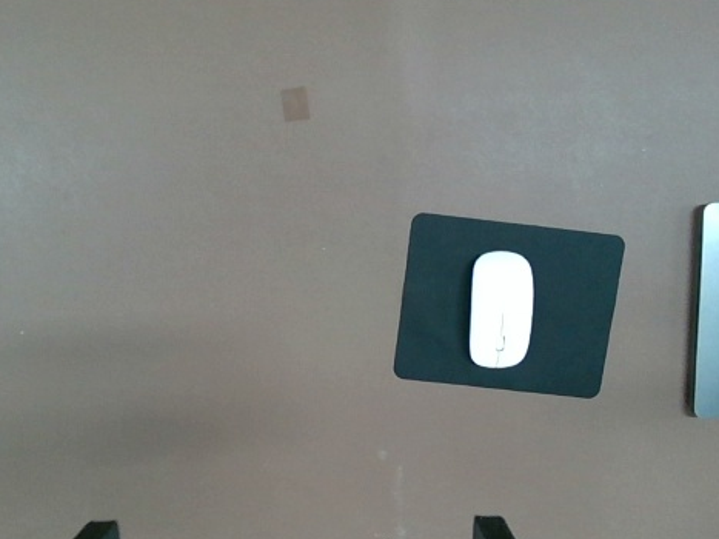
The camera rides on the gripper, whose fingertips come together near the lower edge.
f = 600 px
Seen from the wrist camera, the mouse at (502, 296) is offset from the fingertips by 17 cm to the right.
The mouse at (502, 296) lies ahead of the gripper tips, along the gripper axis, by 41 cm.
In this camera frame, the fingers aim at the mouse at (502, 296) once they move up.
